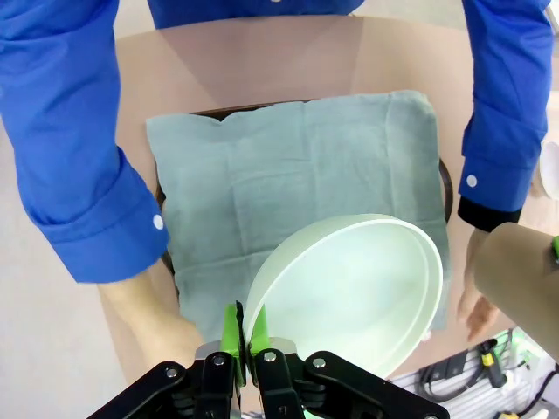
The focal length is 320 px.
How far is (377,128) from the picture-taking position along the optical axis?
0.427m

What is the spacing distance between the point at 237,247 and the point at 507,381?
33.27 inches

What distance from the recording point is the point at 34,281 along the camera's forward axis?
1.286ft

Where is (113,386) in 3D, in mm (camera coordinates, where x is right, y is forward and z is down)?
(-256, 413, 274)

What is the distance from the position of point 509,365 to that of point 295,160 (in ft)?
2.818

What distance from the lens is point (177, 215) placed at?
395 millimetres

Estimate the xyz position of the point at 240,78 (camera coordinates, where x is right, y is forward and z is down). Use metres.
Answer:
(-0.044, 0.409, -0.190)

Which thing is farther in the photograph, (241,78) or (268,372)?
(241,78)

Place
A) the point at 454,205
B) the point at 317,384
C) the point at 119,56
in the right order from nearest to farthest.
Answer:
1. the point at 317,384
2. the point at 119,56
3. the point at 454,205

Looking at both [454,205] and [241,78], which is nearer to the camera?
[241,78]

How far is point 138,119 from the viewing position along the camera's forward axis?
15.60 inches

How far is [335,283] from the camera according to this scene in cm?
16.0

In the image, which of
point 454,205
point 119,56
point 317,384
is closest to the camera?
point 317,384

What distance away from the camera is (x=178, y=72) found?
399mm

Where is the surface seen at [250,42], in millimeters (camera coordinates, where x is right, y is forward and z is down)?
(-32, 408, -248)

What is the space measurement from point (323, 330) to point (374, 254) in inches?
2.05

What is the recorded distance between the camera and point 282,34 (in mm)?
412

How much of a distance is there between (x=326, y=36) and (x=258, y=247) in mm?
326

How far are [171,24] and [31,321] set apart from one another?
1.761 feet

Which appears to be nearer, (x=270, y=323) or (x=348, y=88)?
(x=270, y=323)

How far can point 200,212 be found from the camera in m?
0.406

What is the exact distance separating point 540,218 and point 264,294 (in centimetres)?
65.4

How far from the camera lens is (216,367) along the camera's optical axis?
9.7 cm
